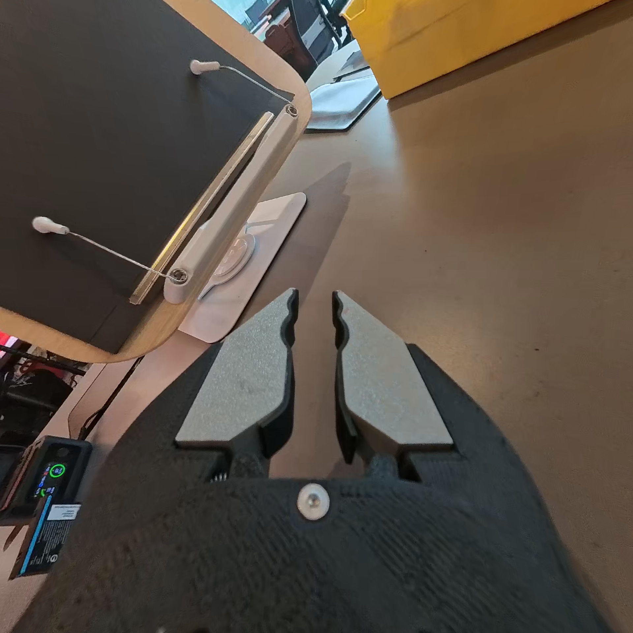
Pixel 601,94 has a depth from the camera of 182 mm.
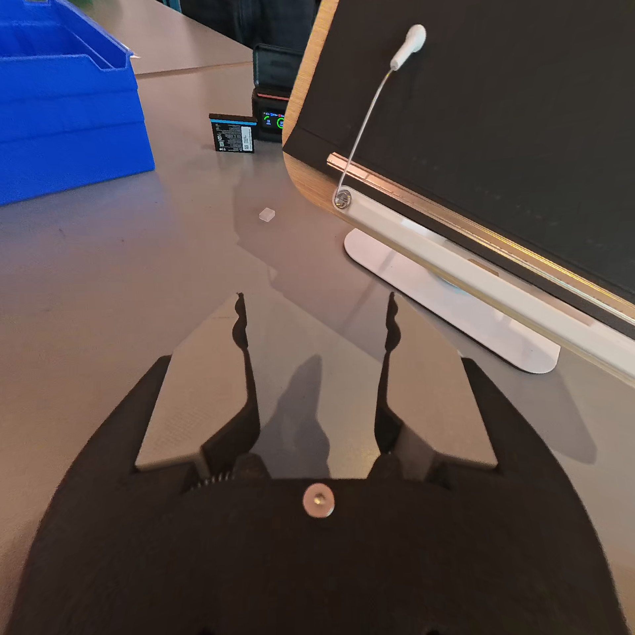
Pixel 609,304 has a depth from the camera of 139 mm.
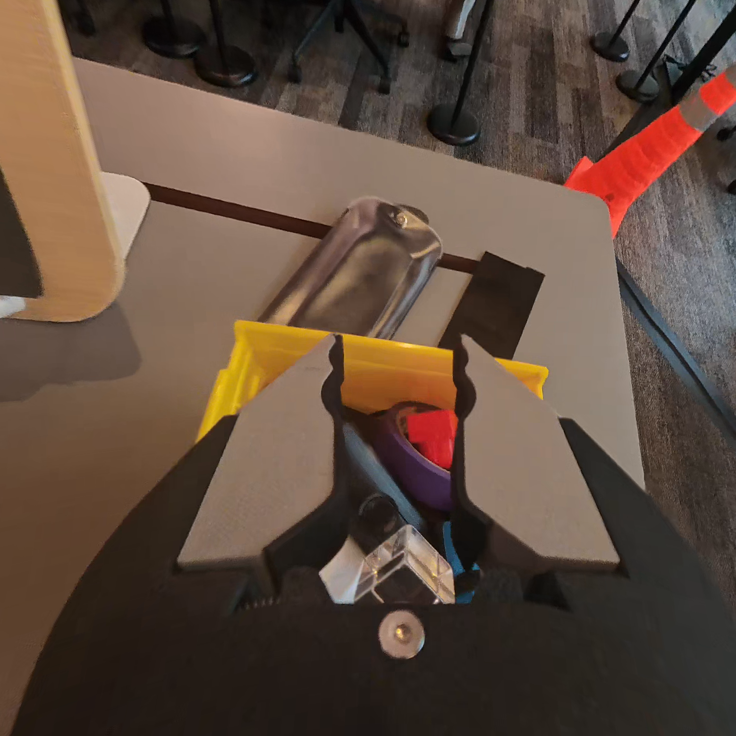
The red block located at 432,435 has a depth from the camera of 266 mm.
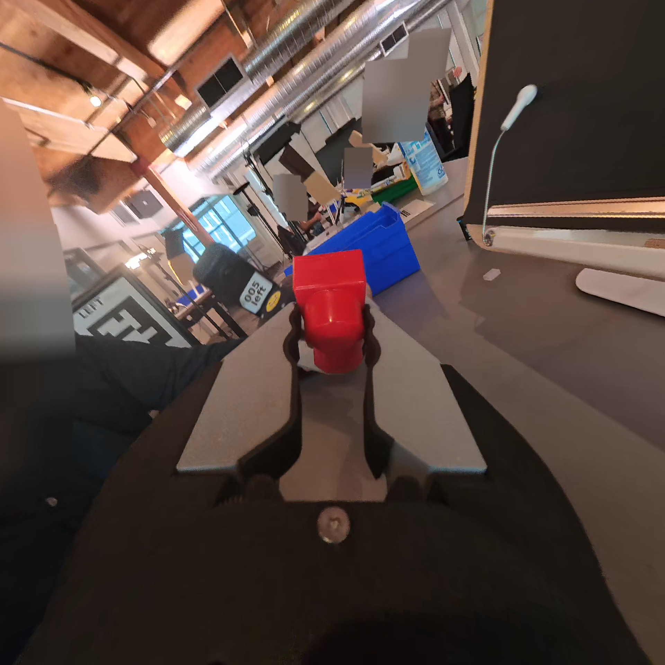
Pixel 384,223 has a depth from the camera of 619 mm.
